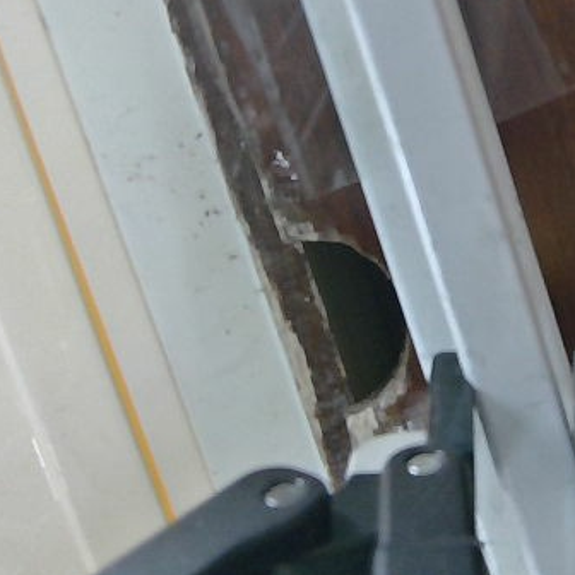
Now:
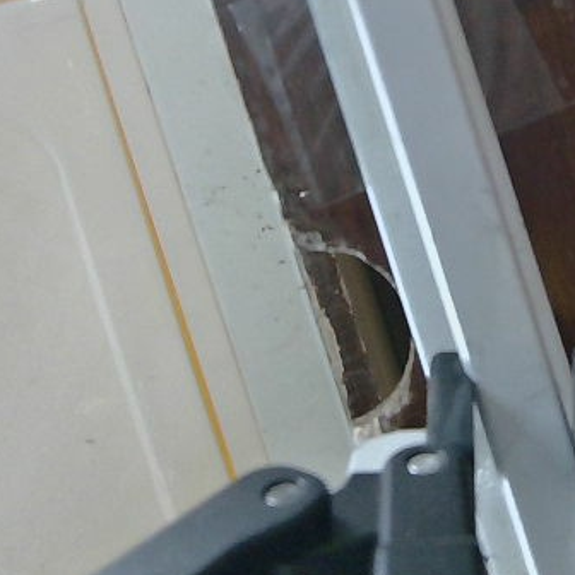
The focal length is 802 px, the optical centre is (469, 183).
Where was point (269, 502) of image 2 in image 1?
on the gripper
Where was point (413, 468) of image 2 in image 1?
on the gripper
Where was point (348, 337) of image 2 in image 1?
[322, 358]
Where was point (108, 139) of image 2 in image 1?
out of view
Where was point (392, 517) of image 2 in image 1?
on the gripper
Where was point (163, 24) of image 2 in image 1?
out of view
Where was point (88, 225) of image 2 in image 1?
out of view
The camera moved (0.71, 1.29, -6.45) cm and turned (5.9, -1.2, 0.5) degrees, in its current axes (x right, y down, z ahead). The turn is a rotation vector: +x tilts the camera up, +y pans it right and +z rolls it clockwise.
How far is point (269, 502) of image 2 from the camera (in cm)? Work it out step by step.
Same point in image 1: it moves with the camera, so can't triangulate
Depth by eye ≈ 10.0 cm
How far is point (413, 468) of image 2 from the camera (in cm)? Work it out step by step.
Same point in image 1: it moves with the camera, so can't triangulate
Depth by eye ≈ 10.8 cm
